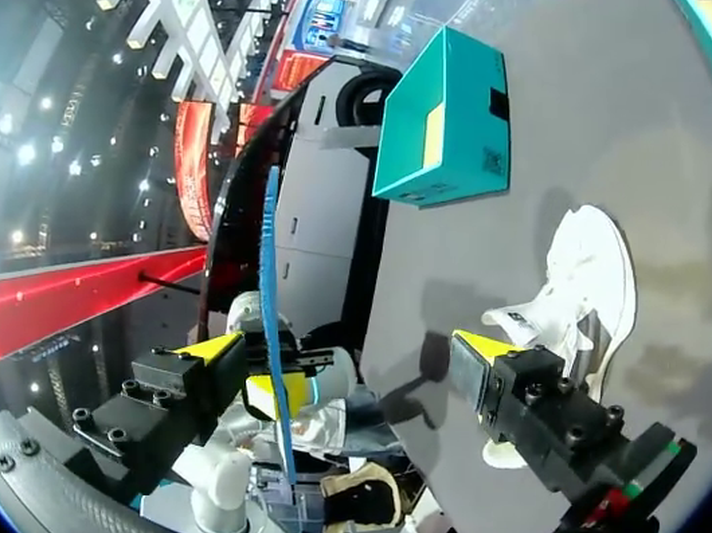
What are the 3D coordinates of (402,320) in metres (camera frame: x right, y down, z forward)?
(0.129, 0.151, 0.780)

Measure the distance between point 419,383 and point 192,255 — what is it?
20.294 feet

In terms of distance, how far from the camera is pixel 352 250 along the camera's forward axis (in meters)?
2.706

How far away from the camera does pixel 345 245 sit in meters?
2.685

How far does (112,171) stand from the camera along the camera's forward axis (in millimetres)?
3658

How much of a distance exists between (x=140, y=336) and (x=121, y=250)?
7.160 feet

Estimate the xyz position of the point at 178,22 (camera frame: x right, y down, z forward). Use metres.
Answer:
(-3.659, -4.848, 3.278)

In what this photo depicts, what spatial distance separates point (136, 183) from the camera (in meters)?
4.360

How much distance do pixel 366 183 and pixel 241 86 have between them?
4841 mm

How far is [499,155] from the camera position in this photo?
0.404m

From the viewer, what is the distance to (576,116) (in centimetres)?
26.0

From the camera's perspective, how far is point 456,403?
47.0 cm

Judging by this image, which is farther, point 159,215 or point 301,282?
point 159,215

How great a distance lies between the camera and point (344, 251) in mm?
2689

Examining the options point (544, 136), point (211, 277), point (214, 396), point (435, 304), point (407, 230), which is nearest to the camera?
point (214, 396)

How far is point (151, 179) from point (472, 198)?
252.83 inches

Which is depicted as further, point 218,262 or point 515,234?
point 218,262
